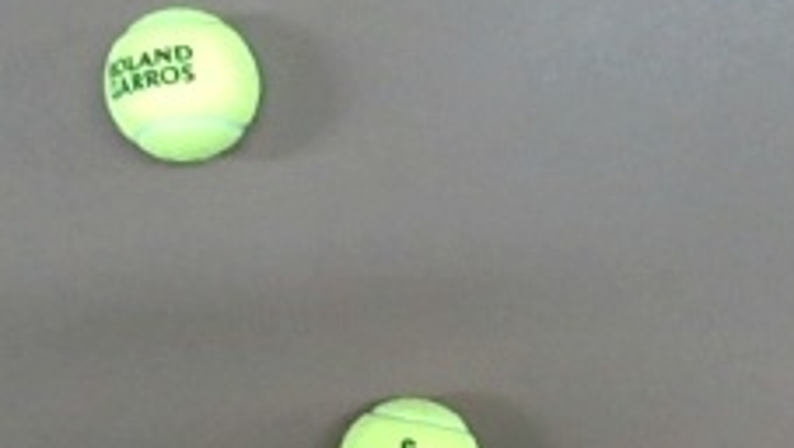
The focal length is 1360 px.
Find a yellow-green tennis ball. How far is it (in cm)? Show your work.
Position in the image: (183, 71)
Edge pixels: (127, 29), (236, 138)
Apparent span = √((236 - 127)² + (138 - 29)²) = 154 px
Physical span ≈ 6.6 cm
Distance = focal length · physical span / apparent span = 1360 · 6.6 / 154 = 58.3 cm
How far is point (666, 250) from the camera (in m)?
0.66
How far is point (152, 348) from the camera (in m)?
0.67
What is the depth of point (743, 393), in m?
0.67
